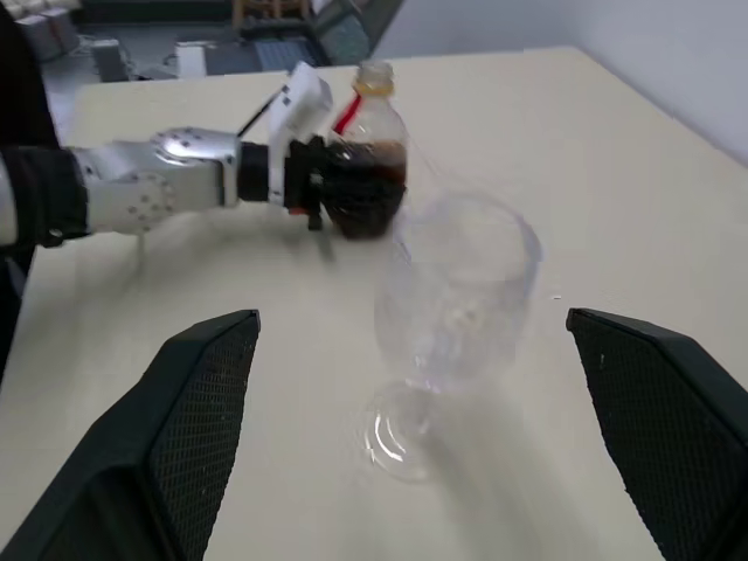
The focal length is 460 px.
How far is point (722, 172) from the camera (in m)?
0.567
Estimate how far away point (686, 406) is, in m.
0.067
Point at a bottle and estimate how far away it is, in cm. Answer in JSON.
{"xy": [367, 139], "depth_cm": 38.2}
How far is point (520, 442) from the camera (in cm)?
31.0
